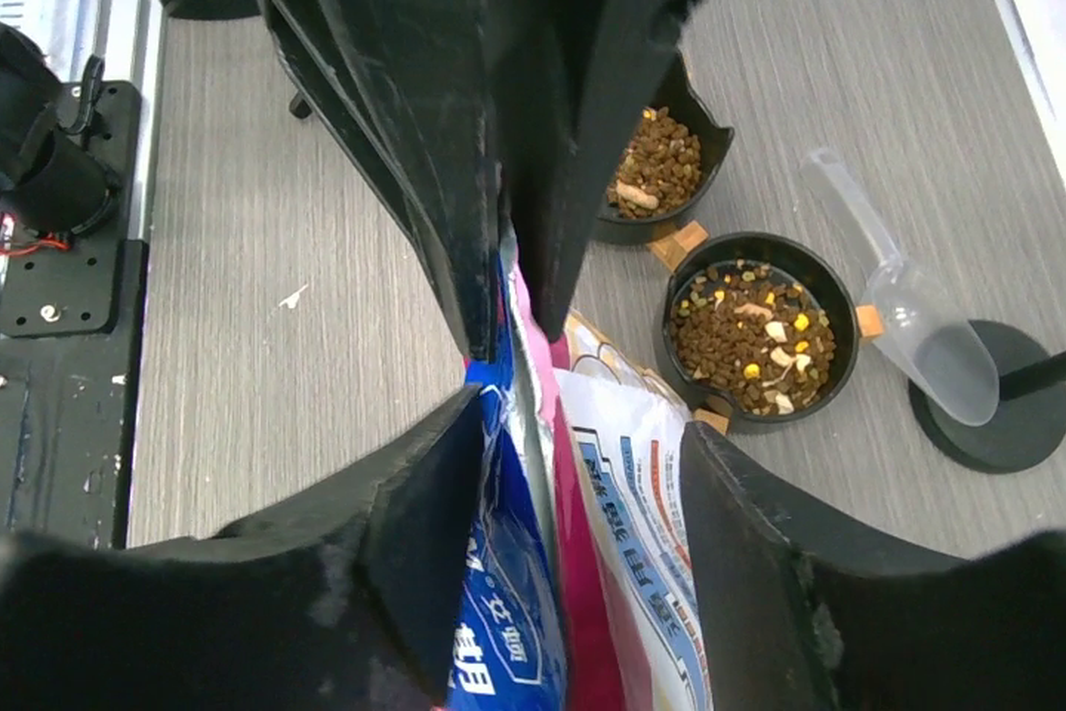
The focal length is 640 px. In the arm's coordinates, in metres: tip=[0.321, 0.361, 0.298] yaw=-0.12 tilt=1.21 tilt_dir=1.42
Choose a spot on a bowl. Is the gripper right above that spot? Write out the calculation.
Bowl: at (742, 245)
Where the gripper would land: (540, 521)
Gap right in the picture: about 0.130 m
Gap up in the picture: about 0.180 m
Picture right, in the arm's axes = (cos(yaw), sin(yaw)) = (cos(-0.12), sin(-0.12)) = (0.993, -0.120)
Picture up, in the arm's axes = (-sin(yaw), cos(yaw)) = (0.120, 0.993)
Move = gap right * picture right + gap up * picture up = 0.130 * (0.993, -0.120) + 0.180 * (0.120, 0.993) = (0.151, 0.163) m
Goal = tip + move = (0.321, 0.361) + (0.151, 0.163) = (0.472, 0.524) m
Distance to move = sqrt(0.151^2 + 0.163^2) = 0.222 m
Lined up (within 0.02 m)? 0.222 >= 0.02, so no
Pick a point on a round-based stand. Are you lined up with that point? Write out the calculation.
Round-based stand: at (1013, 443)
Where the gripper would land: (540, 521)
Gap right in the picture: about 0.319 m
Gap up in the picture: about 0.054 m
Picture right, in the arm's axes = (cos(yaw), sin(yaw)) = (cos(-0.12), sin(-0.12)) = (0.993, -0.120)
Picture up, in the arm's axes = (-sin(yaw), cos(yaw)) = (0.120, 0.993)
Move = gap right * picture right + gap up * picture up = 0.319 * (0.993, -0.120) + 0.054 * (0.120, 0.993) = (0.323, 0.015) m
Goal = tip + move = (0.321, 0.361) + (0.323, 0.015) = (0.644, 0.376) m
Distance to move = sqrt(0.323^2 + 0.015^2) = 0.323 m
Lined up (within 0.02 m)? 0.323 >= 0.02, so no
